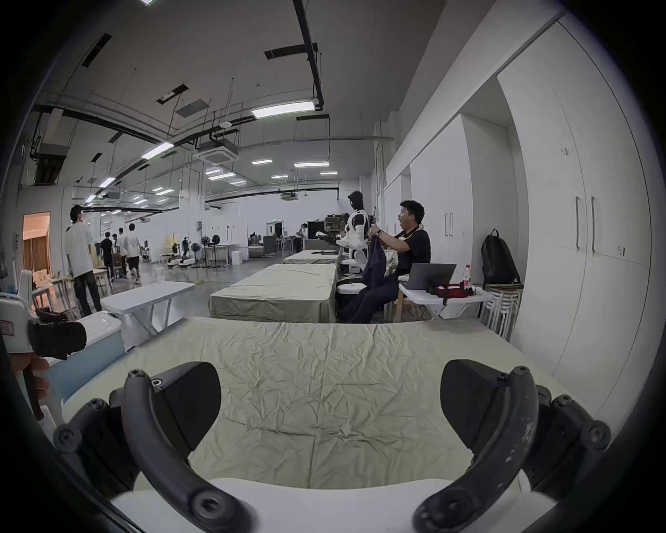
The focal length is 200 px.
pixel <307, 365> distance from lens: 744 millimetres.
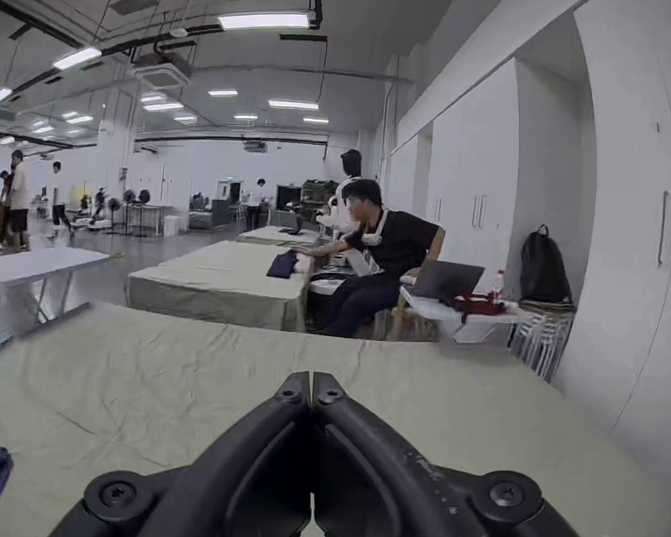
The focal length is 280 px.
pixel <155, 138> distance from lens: 6354 millimetres.
